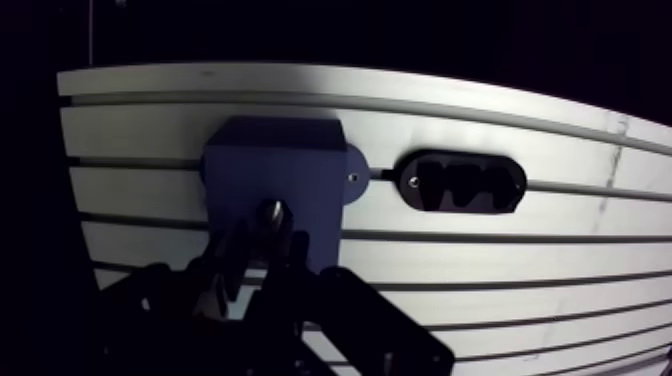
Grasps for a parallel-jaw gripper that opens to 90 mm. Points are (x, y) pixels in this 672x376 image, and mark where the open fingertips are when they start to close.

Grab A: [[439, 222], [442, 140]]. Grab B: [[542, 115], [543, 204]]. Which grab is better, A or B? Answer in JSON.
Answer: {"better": "A", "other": "misses"}

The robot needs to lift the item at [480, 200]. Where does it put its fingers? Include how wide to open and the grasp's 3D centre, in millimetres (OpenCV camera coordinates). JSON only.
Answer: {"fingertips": [[461, 219], [473, 142]], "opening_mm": 60, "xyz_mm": [99, -11, 267]}

